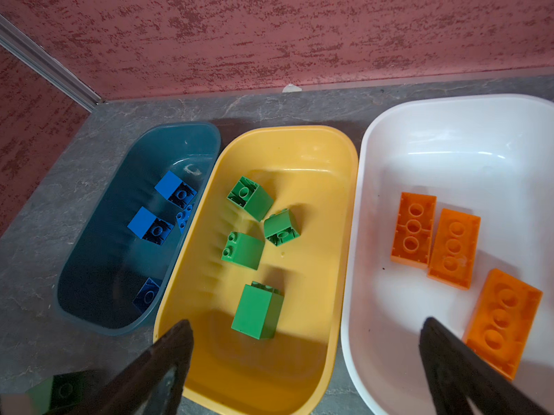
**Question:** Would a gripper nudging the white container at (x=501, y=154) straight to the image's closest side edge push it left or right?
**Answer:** right

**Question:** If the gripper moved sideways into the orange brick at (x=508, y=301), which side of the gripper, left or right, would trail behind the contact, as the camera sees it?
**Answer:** left

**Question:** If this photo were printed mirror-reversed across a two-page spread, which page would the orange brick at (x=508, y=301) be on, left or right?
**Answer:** left

